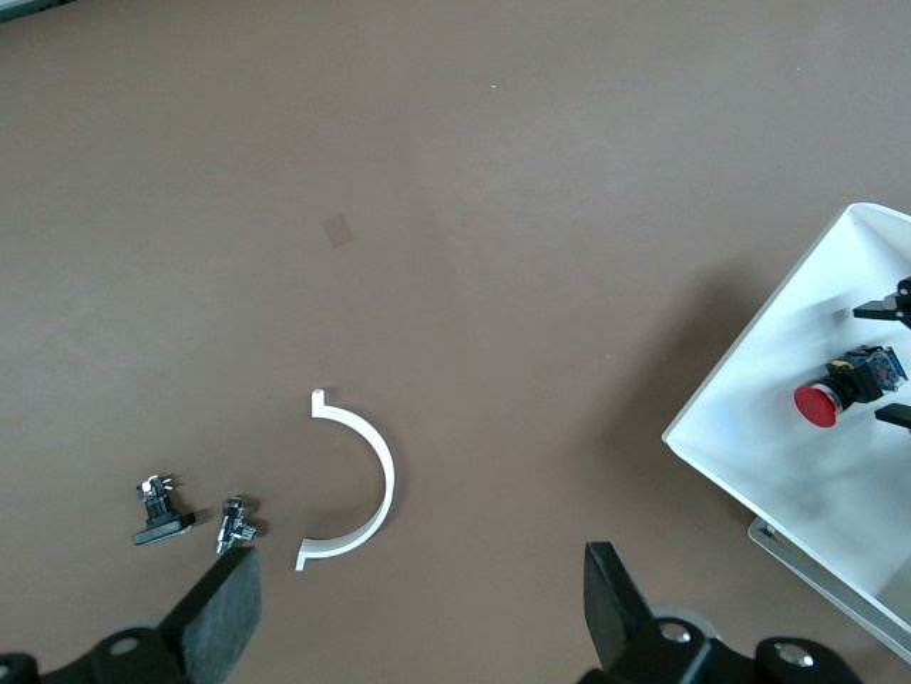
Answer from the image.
How far does the hand need to go straight ahead to be even with the red-capped button? 11.1 inches.
Is the red-capped button to the gripper's left or to its right? Right.
